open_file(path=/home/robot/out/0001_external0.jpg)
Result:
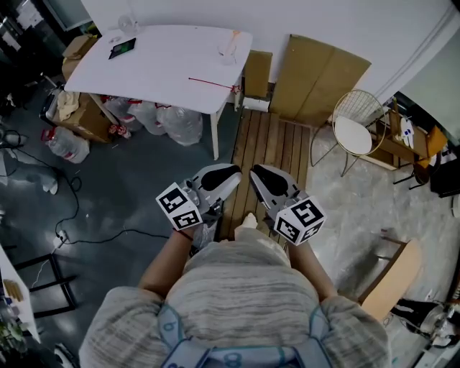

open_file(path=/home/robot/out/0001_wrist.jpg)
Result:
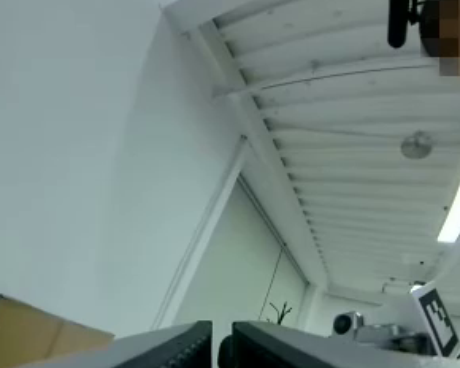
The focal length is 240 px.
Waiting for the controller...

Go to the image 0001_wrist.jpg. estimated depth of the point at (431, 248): 2.5 m
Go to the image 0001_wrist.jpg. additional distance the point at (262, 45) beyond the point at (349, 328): 1.4 m
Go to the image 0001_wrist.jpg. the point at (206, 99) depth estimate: 1.7 m
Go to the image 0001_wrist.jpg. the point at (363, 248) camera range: 3.1 m
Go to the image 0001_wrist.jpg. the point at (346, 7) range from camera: 1.2 m
